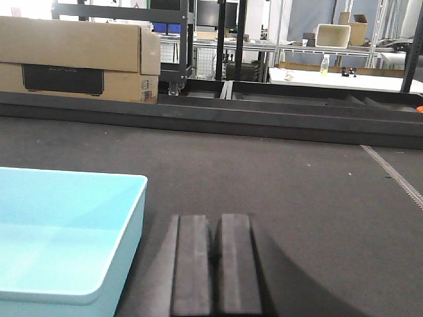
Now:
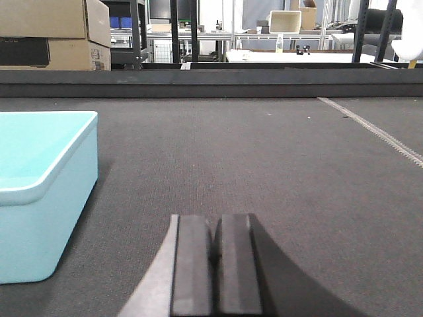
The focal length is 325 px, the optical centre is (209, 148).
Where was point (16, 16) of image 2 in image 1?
[77, 48]
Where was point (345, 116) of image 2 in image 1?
[388, 176]
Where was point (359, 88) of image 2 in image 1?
[406, 140]
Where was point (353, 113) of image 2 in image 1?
[396, 173]
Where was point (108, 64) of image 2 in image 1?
[156, 90]
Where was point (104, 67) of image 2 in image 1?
[151, 94]
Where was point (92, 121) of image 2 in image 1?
[142, 191]
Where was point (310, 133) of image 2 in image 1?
[349, 196]
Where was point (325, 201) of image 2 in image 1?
[359, 294]
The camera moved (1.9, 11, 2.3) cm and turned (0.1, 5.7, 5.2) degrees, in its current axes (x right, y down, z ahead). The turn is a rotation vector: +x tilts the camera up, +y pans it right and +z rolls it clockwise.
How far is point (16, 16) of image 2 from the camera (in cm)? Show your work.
In image 1: (77, 48)
Lens distortion: small
Without the rotation = (77, 48) rotated by (-0.1, -5.7, -5.2) degrees = (29, 58)
Parallax in y = 58 - 16 = 42 px
Pixels from centre = 58 - 148 = -90 px
Depth = (focal length × move down - pixels from centre × move ahead) / parallax = (325 × 11 - (-90) × 2.3) / 42 = (3575 - (-207)) / 42 = 3782 / 42 = 90.0 cm
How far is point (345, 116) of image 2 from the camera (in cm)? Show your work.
In image 1: (388, 176)
Lens distortion: small
Without the rotation = (388, 176) rotated by (-0.1, -5.7, -5.2) degrees = (350, 161)
Parallax in y = 161 - 116 = 45 px
Pixels from centre = 161 - 148 = 13 px
Depth = (focal length × move down - pixels from centre × move ahead) / parallax = (325 × 11 - 13 × 2.3) / 45 = (3575 - 29.9) / 45 = 3545.1 / 45 = 78.8 cm
